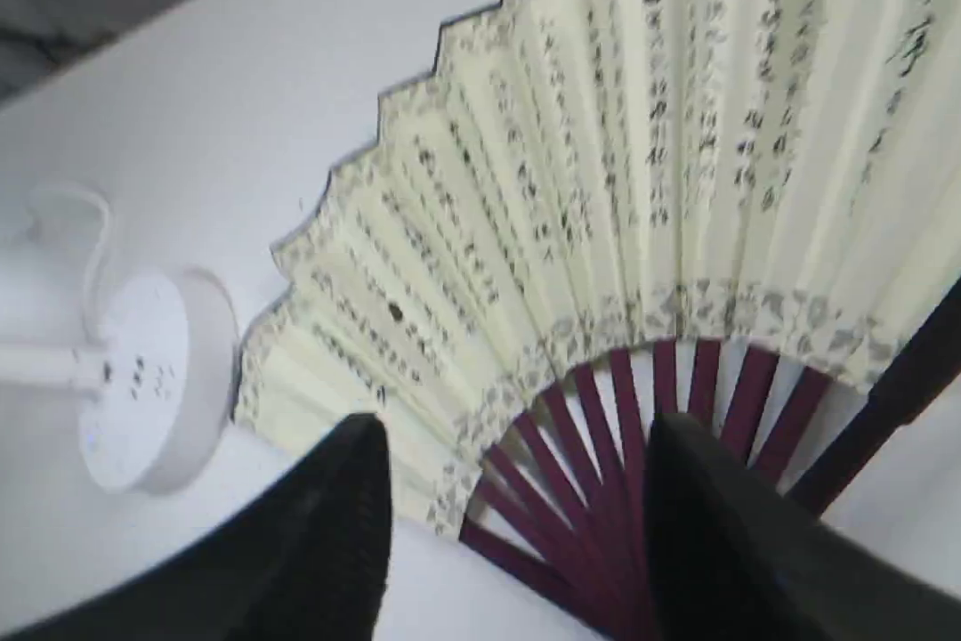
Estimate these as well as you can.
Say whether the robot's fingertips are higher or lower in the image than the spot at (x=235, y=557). higher
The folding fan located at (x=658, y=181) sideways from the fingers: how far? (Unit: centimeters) 5.8 cm right
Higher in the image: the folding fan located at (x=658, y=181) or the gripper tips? the folding fan located at (x=658, y=181)
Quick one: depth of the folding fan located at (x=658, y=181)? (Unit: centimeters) roughly 31.5 cm
